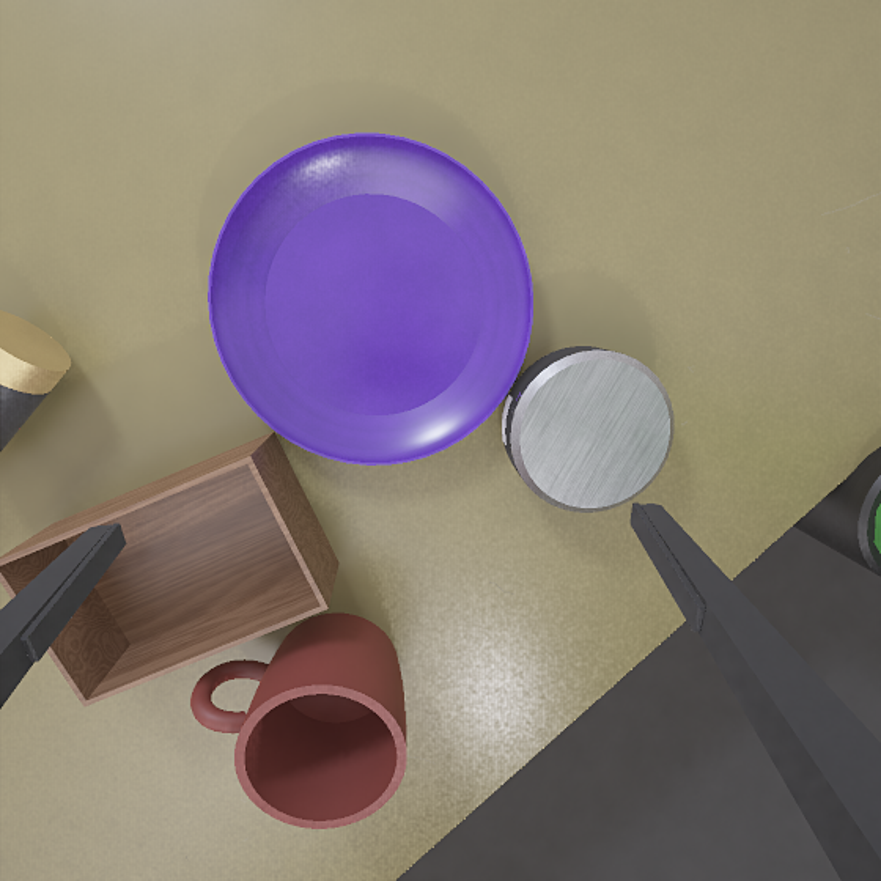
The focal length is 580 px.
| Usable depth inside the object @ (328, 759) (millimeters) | 65 |
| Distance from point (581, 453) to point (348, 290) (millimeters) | 145 |
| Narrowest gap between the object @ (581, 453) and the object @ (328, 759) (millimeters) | 122 |
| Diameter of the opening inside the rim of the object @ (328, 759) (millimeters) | 73 |
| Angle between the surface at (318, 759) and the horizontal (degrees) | 87 |
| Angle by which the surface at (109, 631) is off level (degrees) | 90 |
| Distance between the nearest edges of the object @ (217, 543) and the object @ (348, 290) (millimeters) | 7 |
